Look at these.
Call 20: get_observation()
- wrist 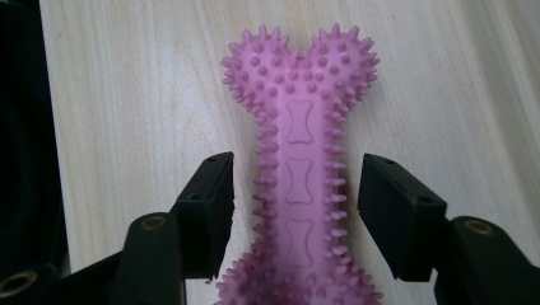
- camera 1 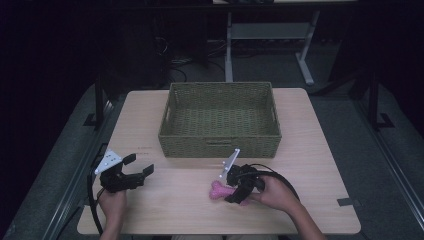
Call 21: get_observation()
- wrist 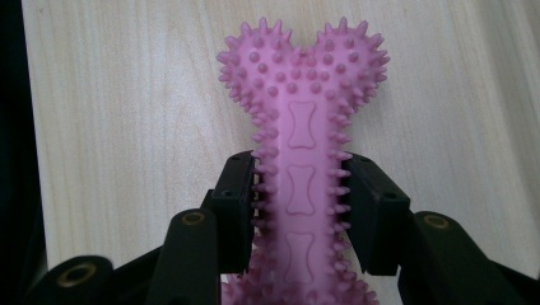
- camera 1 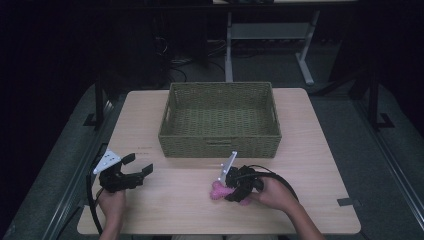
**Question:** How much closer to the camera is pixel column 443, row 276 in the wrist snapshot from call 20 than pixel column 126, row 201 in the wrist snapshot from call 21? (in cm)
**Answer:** 5.6 cm.

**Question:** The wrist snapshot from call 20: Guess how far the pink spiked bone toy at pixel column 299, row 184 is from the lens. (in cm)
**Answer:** 9.5 cm.

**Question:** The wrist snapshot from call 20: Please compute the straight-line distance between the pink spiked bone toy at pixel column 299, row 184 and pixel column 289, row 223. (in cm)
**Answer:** 1.4 cm.

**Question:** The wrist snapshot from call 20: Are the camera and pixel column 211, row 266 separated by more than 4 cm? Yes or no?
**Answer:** Yes.

